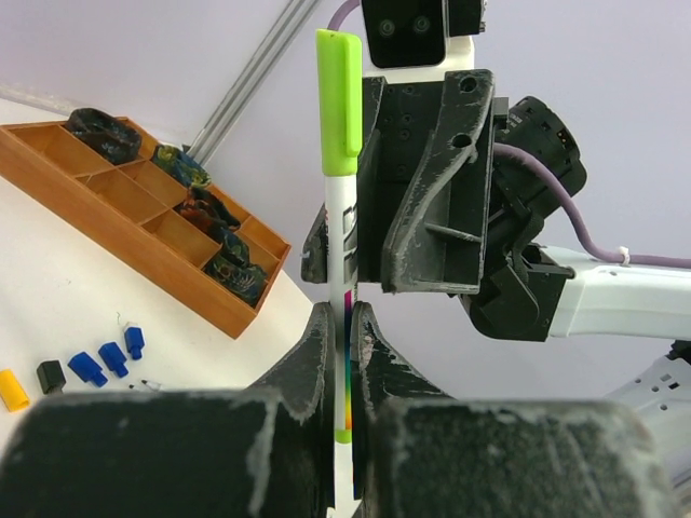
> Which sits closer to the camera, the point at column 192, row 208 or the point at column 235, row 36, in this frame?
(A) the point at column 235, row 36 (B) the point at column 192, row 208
B
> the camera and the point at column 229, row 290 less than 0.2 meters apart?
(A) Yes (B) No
B
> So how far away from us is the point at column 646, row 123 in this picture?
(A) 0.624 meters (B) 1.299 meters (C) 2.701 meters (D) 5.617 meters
A
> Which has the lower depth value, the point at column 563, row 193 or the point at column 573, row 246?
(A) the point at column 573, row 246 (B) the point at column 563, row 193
B
